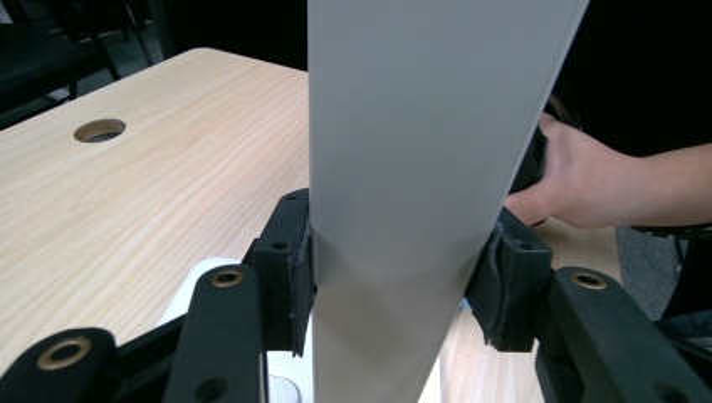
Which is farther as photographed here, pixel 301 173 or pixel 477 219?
pixel 301 173

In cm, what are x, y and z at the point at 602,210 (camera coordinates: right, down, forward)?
(16.5, 0.6, 24.2)

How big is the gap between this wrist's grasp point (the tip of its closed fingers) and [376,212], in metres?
0.035

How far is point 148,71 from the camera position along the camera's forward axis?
1.659ft

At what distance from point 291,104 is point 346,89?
1.345 ft

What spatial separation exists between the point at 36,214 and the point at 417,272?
0.350 meters

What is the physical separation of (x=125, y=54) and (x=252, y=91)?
2001 mm

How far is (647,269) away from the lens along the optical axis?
1.191 m

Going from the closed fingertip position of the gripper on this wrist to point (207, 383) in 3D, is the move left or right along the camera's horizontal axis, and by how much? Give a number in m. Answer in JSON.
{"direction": "left", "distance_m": 0.029}

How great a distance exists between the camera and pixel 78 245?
27.7 cm

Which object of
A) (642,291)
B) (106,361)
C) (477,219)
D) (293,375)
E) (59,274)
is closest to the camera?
(106,361)

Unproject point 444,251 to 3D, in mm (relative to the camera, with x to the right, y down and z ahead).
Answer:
(20, 11, 84)

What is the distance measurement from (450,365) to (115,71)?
133.0cm

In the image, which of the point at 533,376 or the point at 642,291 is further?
the point at 642,291

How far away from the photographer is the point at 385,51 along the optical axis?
6.0 cm

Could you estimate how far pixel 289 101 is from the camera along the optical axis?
1.514ft

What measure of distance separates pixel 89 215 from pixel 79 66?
0.976 m

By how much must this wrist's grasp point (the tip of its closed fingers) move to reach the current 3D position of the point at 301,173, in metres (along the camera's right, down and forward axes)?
(-0.062, -0.035, 0.242)

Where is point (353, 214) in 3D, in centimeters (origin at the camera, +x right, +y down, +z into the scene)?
(-0.1, 0.3, 8.0)

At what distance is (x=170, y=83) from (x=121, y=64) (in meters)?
1.803

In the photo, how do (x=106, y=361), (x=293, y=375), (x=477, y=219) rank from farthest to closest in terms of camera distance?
1. (x=293, y=375)
2. (x=477, y=219)
3. (x=106, y=361)

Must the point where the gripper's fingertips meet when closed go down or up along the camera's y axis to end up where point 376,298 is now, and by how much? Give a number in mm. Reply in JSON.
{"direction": "down", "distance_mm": 18}

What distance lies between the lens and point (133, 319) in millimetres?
235

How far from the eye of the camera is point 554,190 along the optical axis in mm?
228

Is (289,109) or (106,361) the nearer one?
(106,361)

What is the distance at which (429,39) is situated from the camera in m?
0.058

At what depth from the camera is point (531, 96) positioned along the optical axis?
0.204 ft
